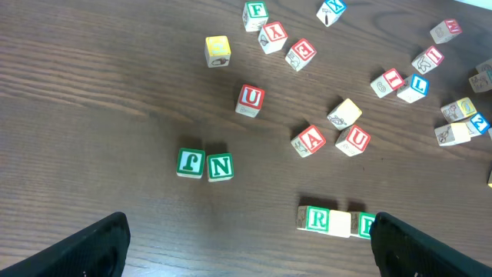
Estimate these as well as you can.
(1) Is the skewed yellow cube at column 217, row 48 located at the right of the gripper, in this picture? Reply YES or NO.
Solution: NO
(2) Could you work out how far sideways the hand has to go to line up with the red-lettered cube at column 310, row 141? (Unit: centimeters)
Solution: About 8.3 centimeters to the right.
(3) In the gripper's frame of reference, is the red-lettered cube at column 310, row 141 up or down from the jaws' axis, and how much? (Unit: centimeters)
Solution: Shift 7.7 centimeters down.
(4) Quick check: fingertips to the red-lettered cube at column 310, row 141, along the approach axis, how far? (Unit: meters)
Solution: Still 0.226 meters.
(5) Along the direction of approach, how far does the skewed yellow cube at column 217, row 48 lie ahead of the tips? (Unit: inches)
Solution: 11.4 inches or so.
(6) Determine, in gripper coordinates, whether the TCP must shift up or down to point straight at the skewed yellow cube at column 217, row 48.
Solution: Move up.
